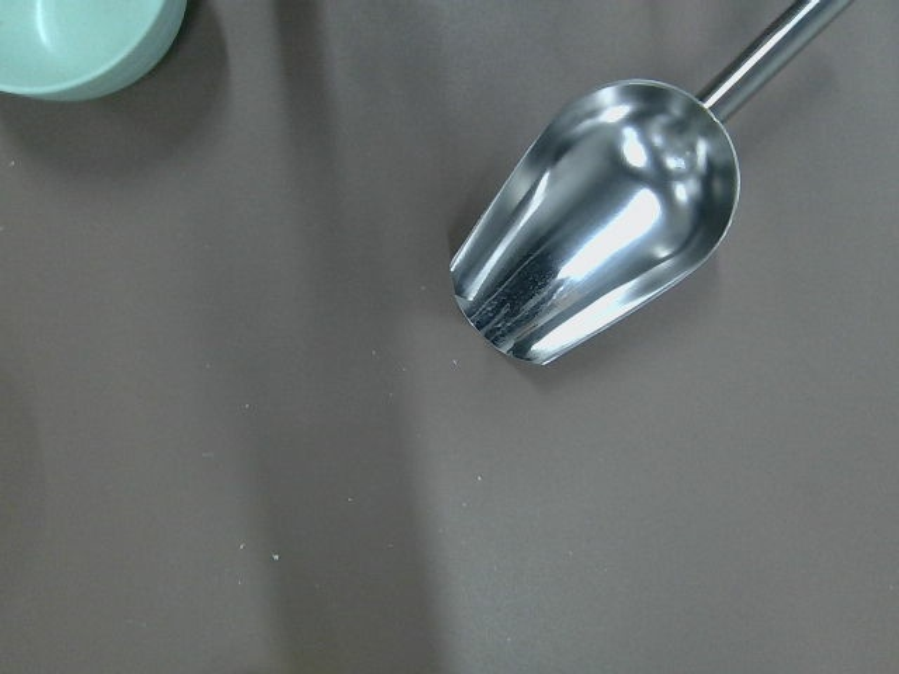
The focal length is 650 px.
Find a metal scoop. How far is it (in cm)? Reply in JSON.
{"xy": [615, 204], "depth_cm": 31.7}
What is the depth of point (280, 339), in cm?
35.1
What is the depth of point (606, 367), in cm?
34.1
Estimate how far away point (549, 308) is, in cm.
32.5
